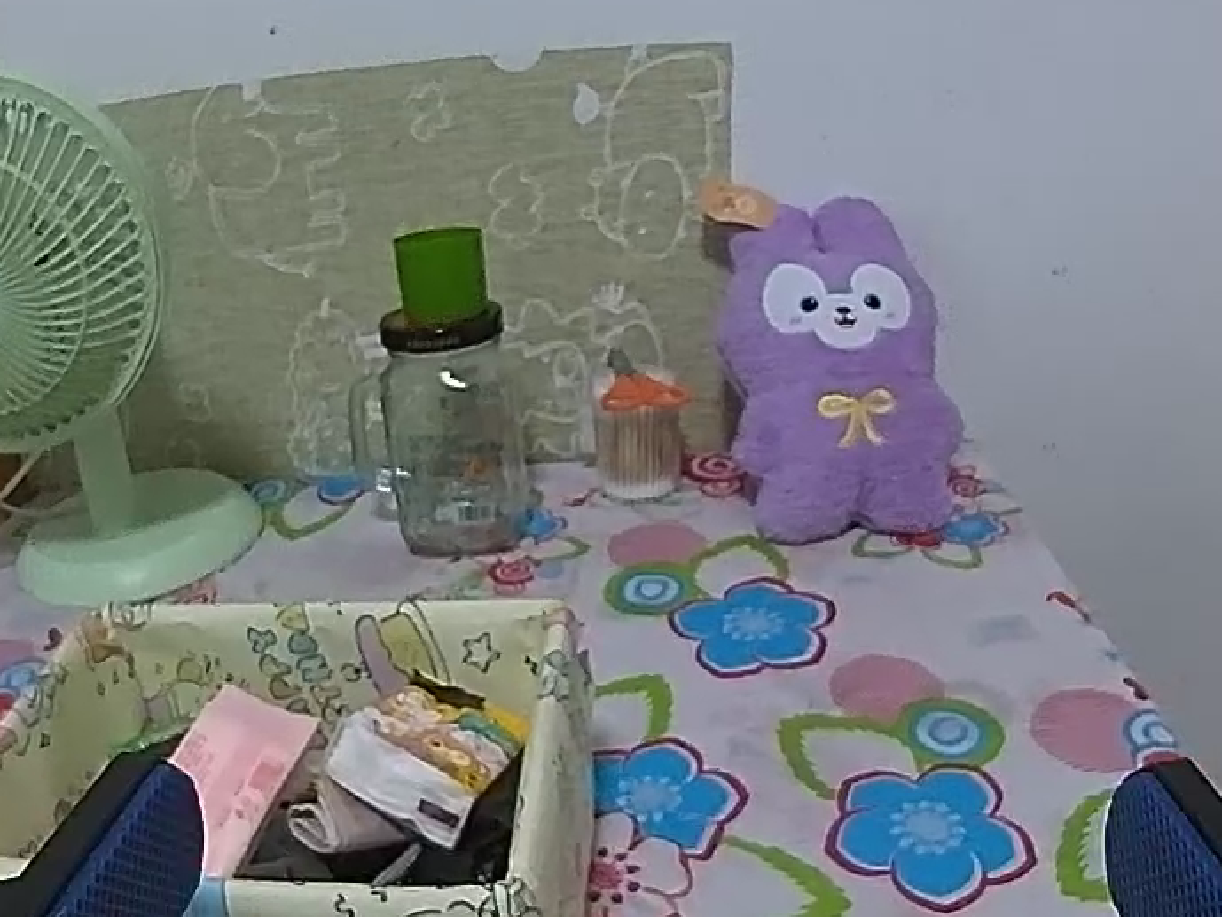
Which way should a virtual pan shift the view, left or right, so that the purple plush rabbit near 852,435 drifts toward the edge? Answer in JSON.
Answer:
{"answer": "left"}
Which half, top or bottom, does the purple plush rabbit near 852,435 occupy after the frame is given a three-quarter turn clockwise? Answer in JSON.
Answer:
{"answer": "top"}
